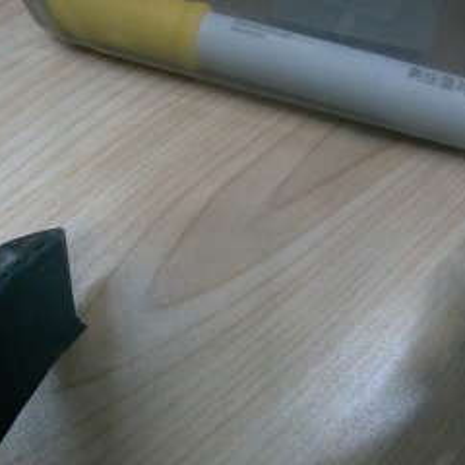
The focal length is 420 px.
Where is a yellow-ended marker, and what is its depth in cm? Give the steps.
Pixel: (407, 97)
Edges: (281, 94), (297, 35)
Apparent span = √((297 − 281)² + (94 − 35)²) = 61 px
Real span ≈ 1.5 cm
Distance from the camera = focal length × real span / apparent span = 420 × 1.5 / 61 = 10.3 cm
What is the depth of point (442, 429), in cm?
9.0
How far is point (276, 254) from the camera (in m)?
0.11
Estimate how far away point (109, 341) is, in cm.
9.7
